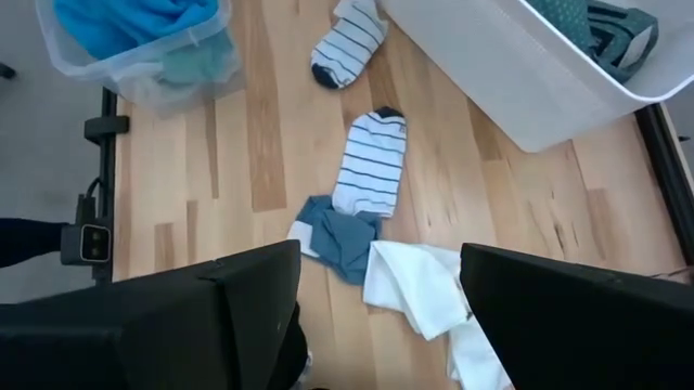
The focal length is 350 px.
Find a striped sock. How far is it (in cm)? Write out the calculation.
Position in the image: (364, 193)
Edges: (344, 156), (401, 166)
Size in pixels = √((401 − 344)² + (166 − 156)²) = 58 px
True size ≈ 7.6 cm
Depth = focal length × true size / size in pixels = 350 × 7.6 / 58 = 45.9 cm
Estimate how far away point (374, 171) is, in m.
0.47
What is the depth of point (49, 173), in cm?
138.1
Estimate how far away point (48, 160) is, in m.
1.39
